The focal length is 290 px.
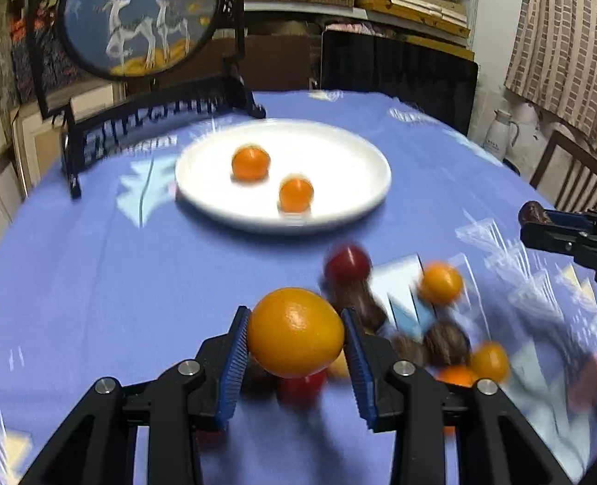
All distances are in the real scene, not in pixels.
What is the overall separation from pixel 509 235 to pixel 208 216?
377 millimetres

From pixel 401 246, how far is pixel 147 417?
0.268 meters

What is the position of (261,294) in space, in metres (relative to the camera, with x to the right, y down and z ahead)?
(-0.030, 0.042, 0.226)

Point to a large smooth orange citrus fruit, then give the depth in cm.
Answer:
(295, 331), 9.9 cm

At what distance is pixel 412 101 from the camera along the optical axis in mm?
1272

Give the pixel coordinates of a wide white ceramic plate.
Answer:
[346, 176]

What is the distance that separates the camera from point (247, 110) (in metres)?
0.533

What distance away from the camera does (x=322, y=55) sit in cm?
104.3

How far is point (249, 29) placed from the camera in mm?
1019

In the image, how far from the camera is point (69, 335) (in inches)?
6.78

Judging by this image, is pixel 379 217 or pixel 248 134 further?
pixel 248 134

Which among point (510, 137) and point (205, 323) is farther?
point (510, 137)

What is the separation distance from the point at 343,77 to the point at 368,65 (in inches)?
5.56

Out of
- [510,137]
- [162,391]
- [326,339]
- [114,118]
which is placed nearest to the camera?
[162,391]

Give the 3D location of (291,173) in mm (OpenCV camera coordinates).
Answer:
(-9, -89, 362)

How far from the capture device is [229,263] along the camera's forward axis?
0.248m

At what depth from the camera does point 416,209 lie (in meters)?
0.327

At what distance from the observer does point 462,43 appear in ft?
3.889

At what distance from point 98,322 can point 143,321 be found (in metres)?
0.045
